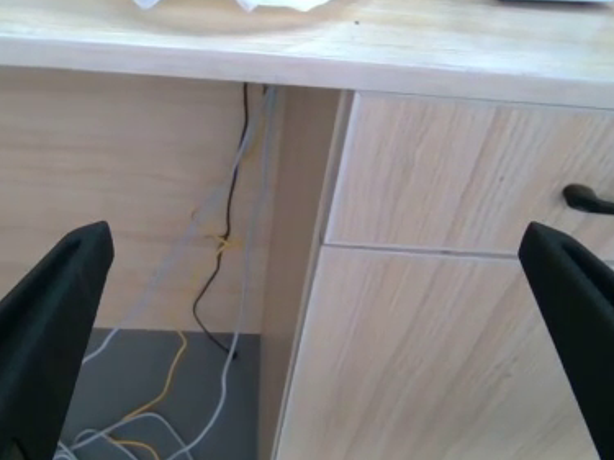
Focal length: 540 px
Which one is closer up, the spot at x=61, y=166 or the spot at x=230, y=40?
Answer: spot at x=230, y=40
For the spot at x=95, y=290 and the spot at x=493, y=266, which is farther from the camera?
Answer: spot at x=493, y=266
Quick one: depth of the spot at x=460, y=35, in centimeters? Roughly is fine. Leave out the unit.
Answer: 35
